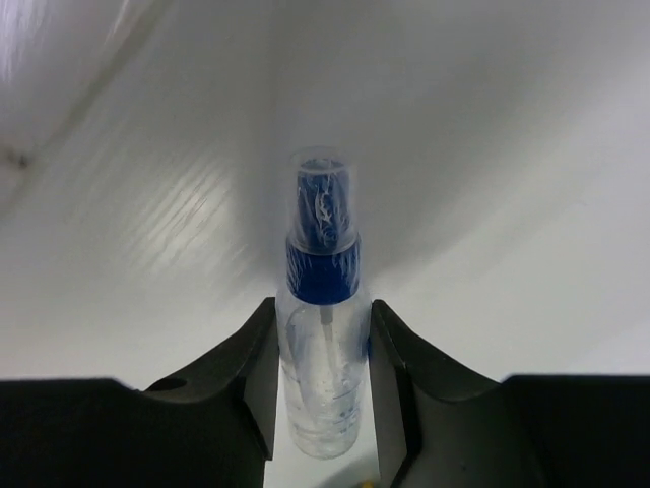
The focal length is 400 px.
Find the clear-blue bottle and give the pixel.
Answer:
(323,254)

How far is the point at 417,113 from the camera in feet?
0.424

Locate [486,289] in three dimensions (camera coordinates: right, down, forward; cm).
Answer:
(6.7, 1.8, 17.4)

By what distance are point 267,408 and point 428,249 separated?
0.086 metres

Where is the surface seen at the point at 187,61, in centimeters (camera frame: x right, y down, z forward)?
(-4.1, -5.3, 11.2)

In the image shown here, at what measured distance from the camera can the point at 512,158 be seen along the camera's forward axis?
0.143 metres

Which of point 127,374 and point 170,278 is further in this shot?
point 127,374

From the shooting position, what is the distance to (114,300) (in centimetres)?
15.0

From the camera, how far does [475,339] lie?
0.622ft

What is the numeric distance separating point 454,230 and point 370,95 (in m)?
0.062

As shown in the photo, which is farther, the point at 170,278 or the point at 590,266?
the point at 590,266

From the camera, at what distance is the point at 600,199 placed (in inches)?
6.21

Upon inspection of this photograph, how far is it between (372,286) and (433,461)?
10.3 centimetres

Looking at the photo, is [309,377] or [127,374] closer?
[309,377]

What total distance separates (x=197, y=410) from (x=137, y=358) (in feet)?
0.438

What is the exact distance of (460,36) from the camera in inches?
4.67

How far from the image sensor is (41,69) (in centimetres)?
10.6

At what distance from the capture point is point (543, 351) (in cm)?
20.1
